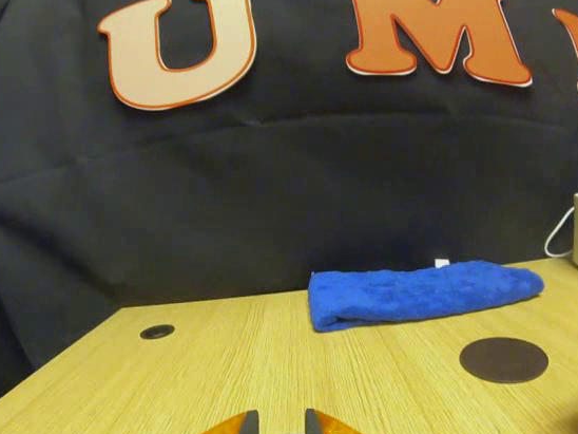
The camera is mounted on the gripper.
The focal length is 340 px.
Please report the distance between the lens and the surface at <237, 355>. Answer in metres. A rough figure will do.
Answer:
approx. 0.37 meters
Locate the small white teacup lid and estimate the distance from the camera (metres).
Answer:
no small white teacup lid visible
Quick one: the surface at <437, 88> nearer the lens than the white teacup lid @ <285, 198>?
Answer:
no white teacup lid in view
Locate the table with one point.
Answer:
<146, 397>
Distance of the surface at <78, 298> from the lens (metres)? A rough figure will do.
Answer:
approx. 0.56 meters
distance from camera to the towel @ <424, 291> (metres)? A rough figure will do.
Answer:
approx. 0.44 meters
